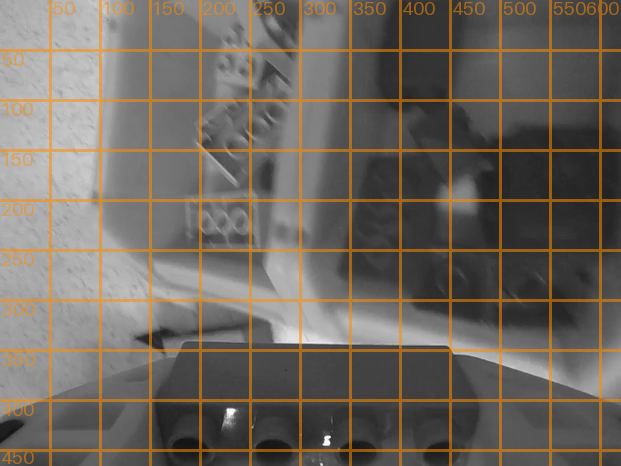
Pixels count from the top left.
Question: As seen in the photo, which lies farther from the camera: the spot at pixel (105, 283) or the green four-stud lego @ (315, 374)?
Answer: the spot at pixel (105, 283)

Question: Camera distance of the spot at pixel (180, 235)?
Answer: 25.2 centimeters

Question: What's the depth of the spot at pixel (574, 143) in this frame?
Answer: 12.1 centimeters

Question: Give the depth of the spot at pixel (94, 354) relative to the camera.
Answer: 32.0 centimeters

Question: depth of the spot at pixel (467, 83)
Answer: 19.3 centimeters

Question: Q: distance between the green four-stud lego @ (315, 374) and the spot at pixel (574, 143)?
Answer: 11.1 centimeters

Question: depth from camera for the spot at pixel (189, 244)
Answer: 24.2 centimeters

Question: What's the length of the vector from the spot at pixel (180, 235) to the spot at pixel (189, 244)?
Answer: 1.5 centimeters

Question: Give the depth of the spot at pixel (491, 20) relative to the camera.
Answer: 18.0 centimeters

